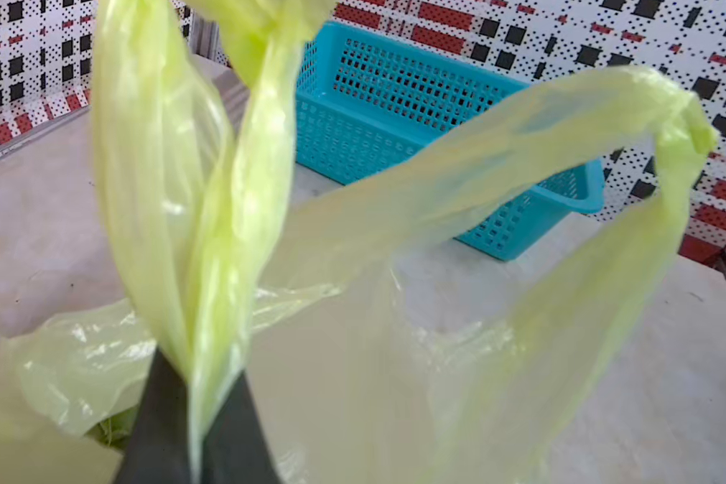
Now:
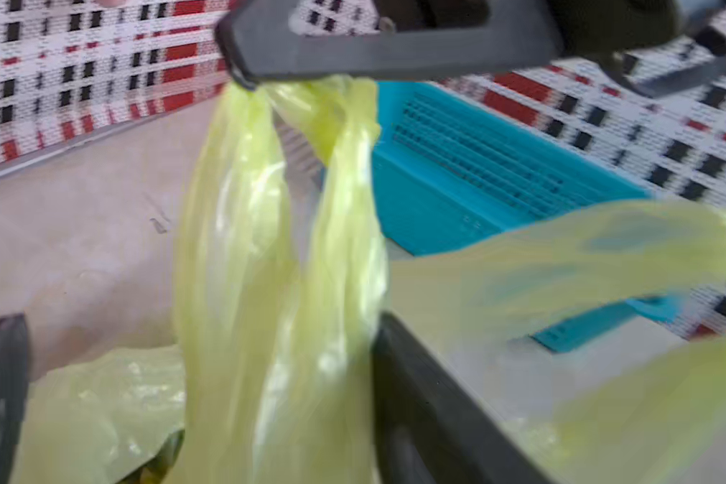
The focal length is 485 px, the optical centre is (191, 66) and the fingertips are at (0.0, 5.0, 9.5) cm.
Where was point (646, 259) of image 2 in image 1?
[567, 131]
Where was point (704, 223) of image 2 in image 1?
[616, 85]
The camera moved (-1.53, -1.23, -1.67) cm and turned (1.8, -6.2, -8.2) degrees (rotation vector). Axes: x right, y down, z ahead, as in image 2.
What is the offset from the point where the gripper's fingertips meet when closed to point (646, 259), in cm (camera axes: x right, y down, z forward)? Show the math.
In image 1: (567, 131)
Lens distortion: small, but non-square pixels can throw off triangulation
Depth by eye ≈ 13.0 cm
Right of the camera ≈ 12.2 cm
Down from the camera ≈ 4.9 cm
Offset = (right, down, depth) − fingertips = (12.2, 4.9, 13.0) − (0.0, 5.0, 9.5) = (12.2, -0.1, 3.5) cm
Between the fingers? no
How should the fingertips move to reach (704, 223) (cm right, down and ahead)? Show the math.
In image 1: (616, 85)
Lens distortion: small, but non-square pixels can throw off triangulation
Depth by eye ≈ 12.8 cm
Right of the camera ≈ 13.6 cm
Down from the camera ≈ 3.9 cm
Offset = (right, down, depth) − fingertips = (13.6, 3.9, 12.8) − (0.0, 5.0, 9.5) = (13.6, -1.1, 3.3) cm
Between the fingers? no
